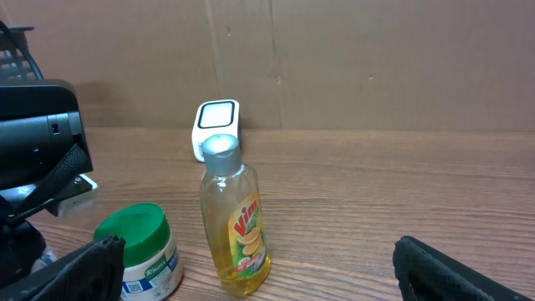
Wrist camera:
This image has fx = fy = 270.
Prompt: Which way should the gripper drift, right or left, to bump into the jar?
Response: left

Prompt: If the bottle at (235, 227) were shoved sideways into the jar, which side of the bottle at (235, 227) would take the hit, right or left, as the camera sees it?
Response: left

